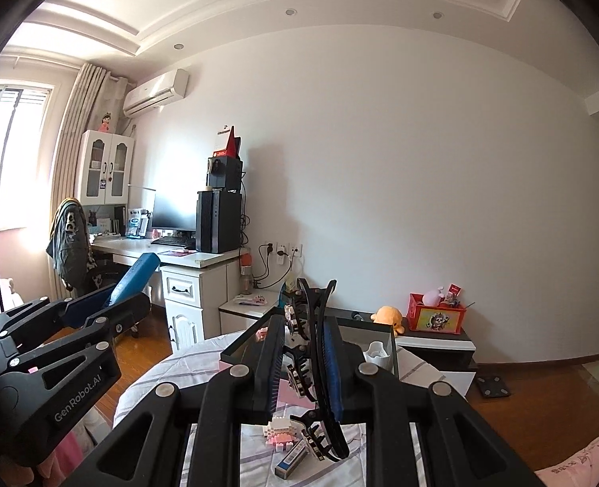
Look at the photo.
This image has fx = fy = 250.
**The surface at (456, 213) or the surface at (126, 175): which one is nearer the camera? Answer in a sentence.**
Between the surface at (456, 213) and the surface at (126, 175), the one that comes first in depth is the surface at (456, 213).

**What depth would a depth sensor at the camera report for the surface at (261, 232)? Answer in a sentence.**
Along the camera's viewing axis, the surface at (261, 232) is 5.5 ft out.

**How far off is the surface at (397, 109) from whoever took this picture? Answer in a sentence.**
The camera sees the surface at (397, 109) at a depth of 4.5 ft.

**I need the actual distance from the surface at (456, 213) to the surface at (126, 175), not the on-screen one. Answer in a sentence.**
The distance from the surface at (456, 213) to the surface at (126, 175) is 9.5 ft.

